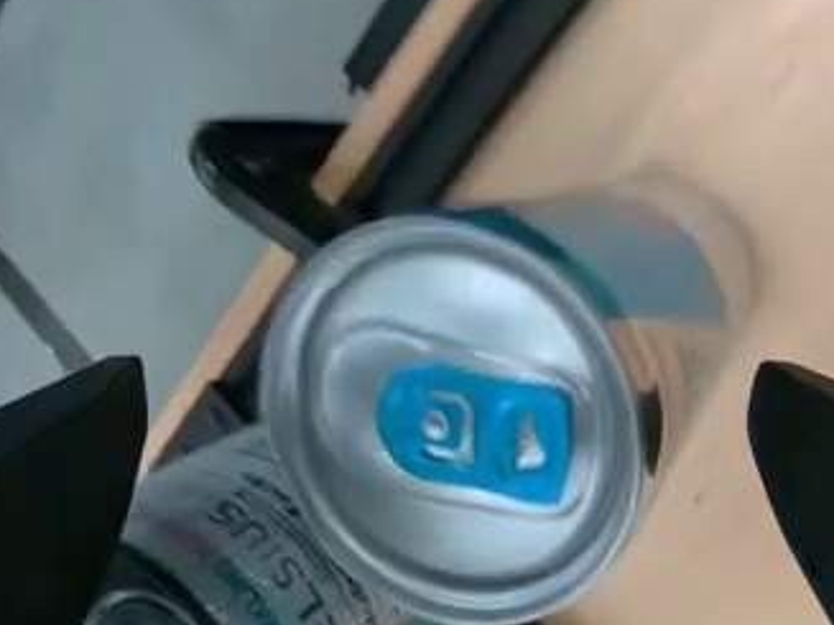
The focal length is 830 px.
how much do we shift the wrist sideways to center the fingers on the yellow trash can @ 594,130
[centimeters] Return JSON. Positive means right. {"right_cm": null}
